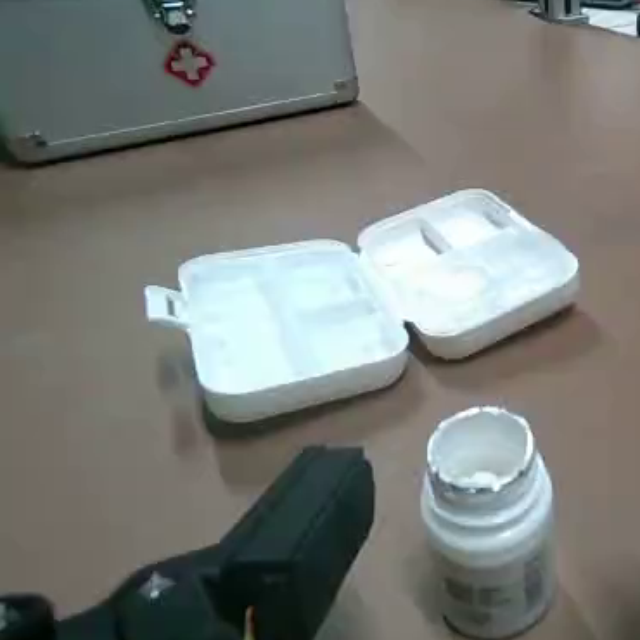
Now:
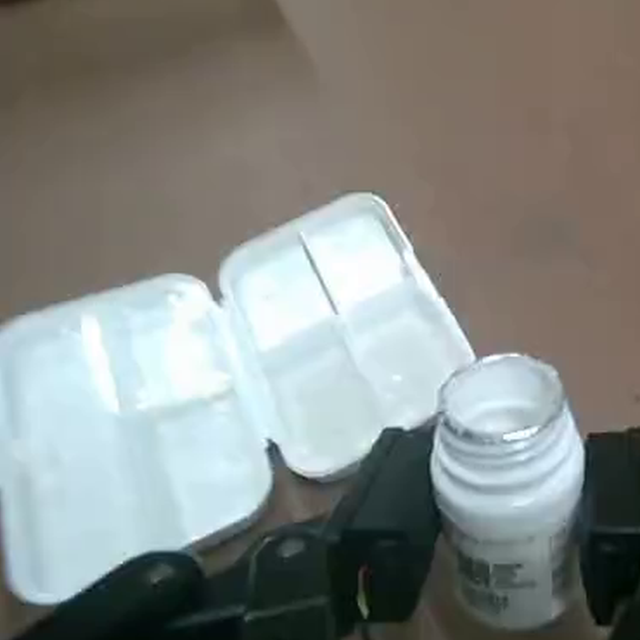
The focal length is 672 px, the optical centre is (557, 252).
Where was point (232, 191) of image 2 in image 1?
[359, 215]
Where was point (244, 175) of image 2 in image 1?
[368, 208]
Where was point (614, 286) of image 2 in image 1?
out of view
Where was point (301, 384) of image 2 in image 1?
[430, 288]
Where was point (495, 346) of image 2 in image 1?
[589, 284]
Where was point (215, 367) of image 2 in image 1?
[356, 286]
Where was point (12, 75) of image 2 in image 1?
[186, 171]
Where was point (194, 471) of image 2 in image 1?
[342, 339]
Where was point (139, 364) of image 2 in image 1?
[293, 285]
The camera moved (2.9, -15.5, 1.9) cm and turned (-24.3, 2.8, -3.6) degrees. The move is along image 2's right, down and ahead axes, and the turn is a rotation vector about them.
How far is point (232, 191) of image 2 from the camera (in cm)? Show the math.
Match in image 1: (359, 215)
Lens distortion: small
With the camera's turn undone = (359, 215) rotated by (24.3, -2.8, 3.6) degrees = (307, -117)
Shift in y = -117 - 191 = -308 px
Pixels from centre = -117 - 252 = -369 px
Depth = (focal length * move down - pixels from centre * move ahead) / shift = (672 * (-15.5) - (-369) * 1.9) / (-308) = (-10416 - (-701.1)) / (-308) = -9714.9 / (-308) = 31.5 cm
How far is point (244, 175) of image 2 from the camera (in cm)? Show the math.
Match in image 1: (368, 208)
Lens distortion: small
With the camera's turn undone = (368, 208) rotated by (24.3, -2.8, 3.6) degrees = (317, -125)
Shift in y = -125 - 175 = -300 px
Pixels from centre = -125 - 252 = -377 px
Depth = (focal length * move down - pixels from centre * move ahead) / shift = (672 * (-15.5) - (-377) * 1.9) / (-300) = (-10416 - (-716.3)) / (-300) = -9699.7 / (-300) = 32.3 cm
